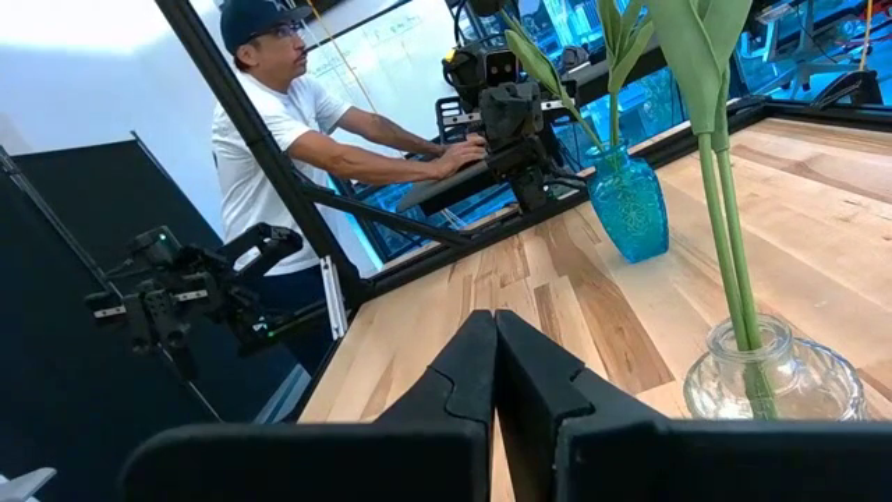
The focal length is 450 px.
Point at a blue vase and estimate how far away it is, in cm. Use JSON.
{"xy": [623, 183], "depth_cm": 45.4}
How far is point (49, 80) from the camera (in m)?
2.245
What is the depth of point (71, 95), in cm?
232.3
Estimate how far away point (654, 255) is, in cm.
48.4
